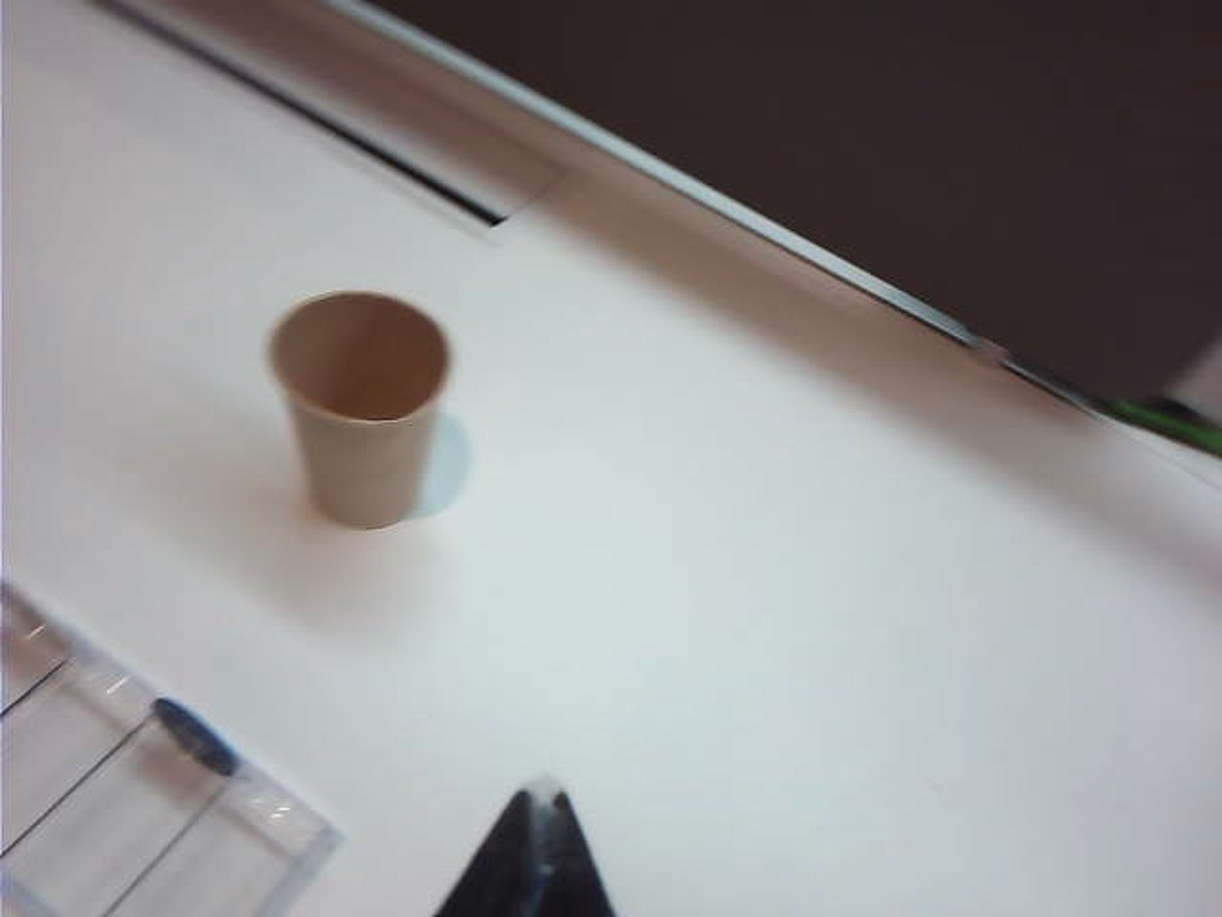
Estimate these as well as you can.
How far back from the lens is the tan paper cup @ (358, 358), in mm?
Approximately 403 millimetres.
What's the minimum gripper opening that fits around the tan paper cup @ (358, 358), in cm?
Approximately 6 centimetres.
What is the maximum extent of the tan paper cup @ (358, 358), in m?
Approximately 0.10 metres.
